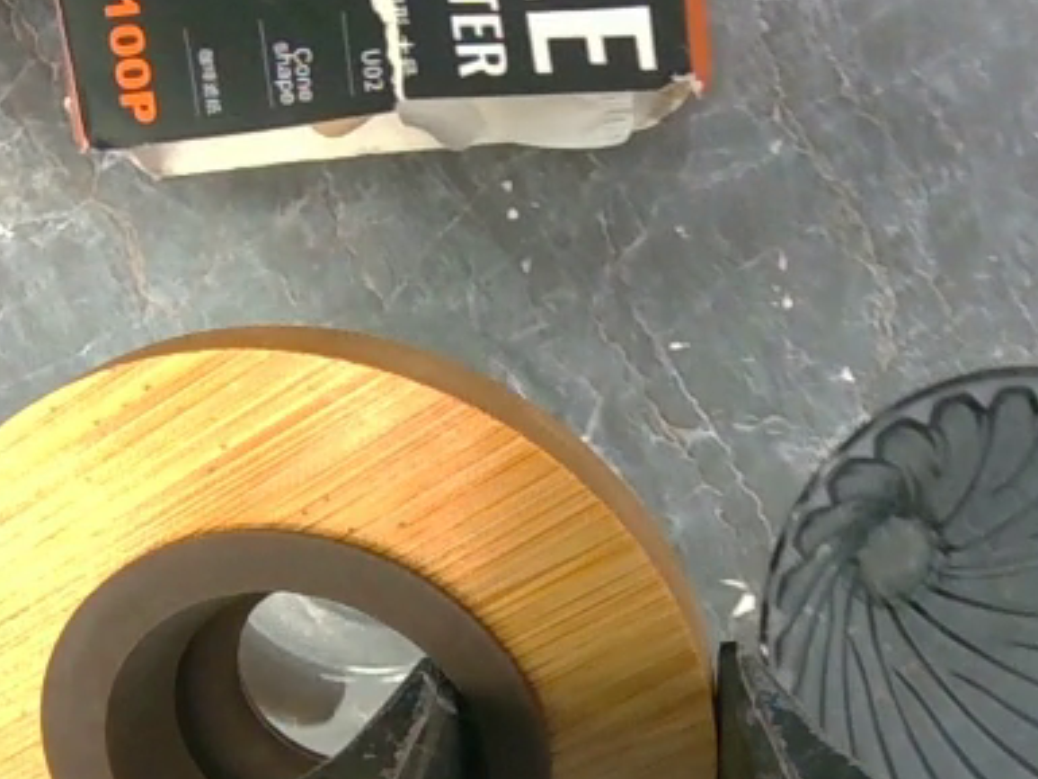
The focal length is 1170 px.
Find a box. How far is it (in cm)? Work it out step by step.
Position in the image: (292, 30)
Edges: (63, 36), (705, 36)
Size in pixels = 705 - 63 = 642 px
Real size ≈ 13.5 cm
Distance from the camera = focal length * real size / size in pixels = 1170 * 13.5 / 642 = 24.6 cm
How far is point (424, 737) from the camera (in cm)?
11.2
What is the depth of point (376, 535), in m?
0.128
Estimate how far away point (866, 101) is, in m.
0.309
